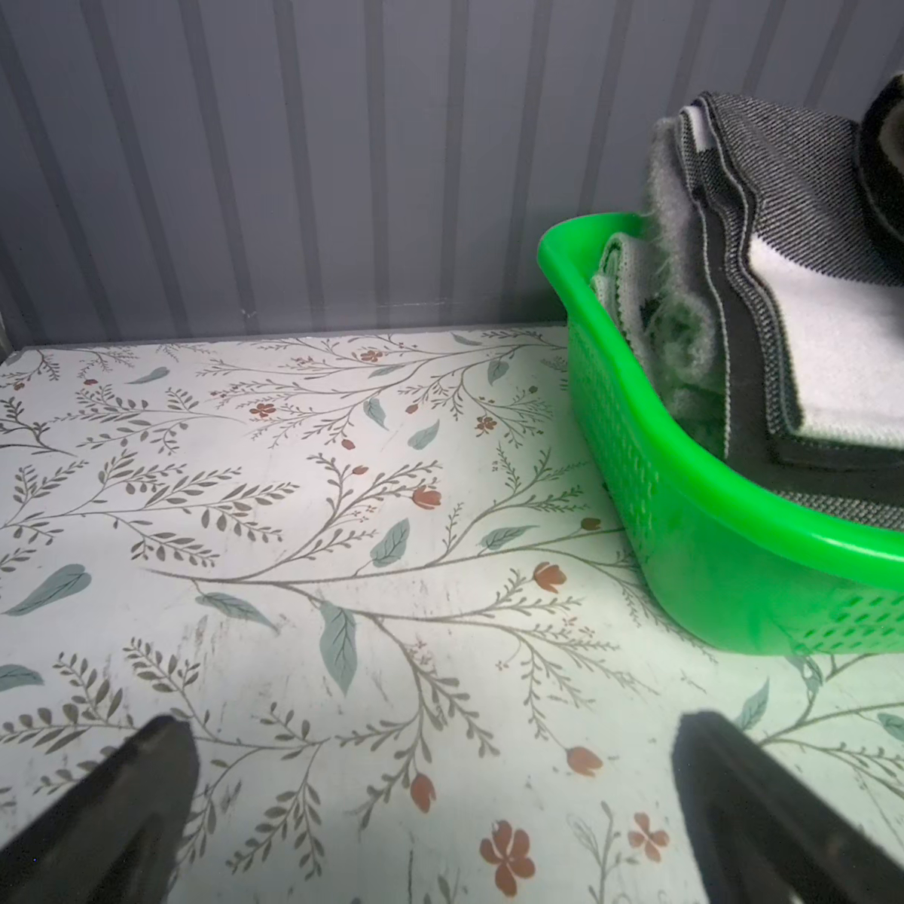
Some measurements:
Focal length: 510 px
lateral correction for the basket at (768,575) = Right.
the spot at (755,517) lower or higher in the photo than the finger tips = Higher.
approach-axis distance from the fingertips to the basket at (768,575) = 2.5 in.
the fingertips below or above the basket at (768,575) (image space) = Below.
